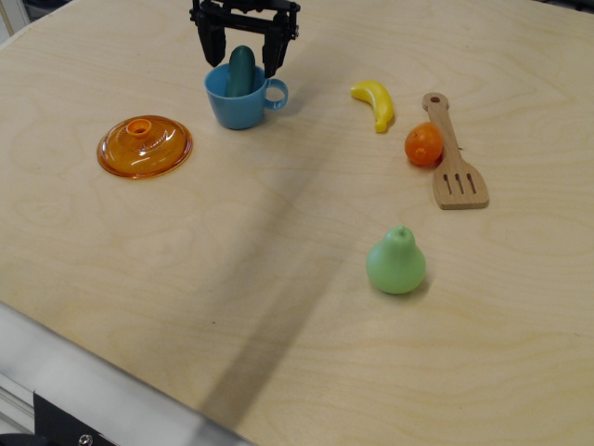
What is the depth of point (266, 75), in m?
0.517
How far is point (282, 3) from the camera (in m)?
0.481
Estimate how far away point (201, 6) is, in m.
0.499
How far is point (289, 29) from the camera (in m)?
0.487
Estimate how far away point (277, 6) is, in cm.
47.7
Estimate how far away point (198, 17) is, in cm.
49.8
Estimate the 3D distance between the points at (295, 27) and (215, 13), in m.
0.074
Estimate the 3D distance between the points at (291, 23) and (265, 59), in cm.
3.9
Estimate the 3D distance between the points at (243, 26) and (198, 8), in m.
0.043
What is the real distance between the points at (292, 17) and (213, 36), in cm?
7.9
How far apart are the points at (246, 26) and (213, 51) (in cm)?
4.2
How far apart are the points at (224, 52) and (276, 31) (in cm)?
8.2
